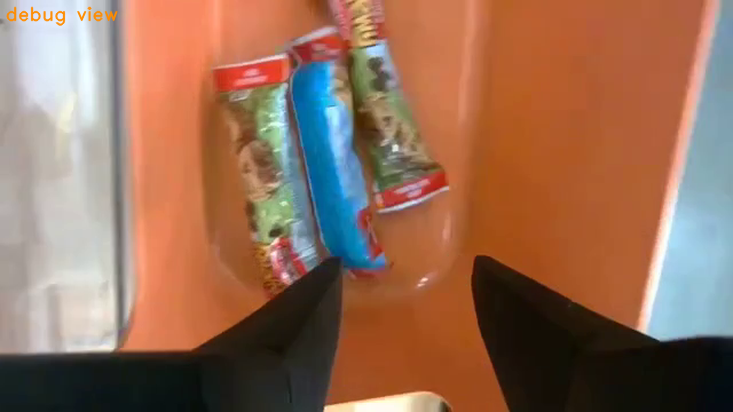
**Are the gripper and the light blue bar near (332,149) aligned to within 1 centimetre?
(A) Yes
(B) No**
(B) No

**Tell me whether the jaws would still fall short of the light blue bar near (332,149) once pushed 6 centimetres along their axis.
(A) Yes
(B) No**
(A) Yes

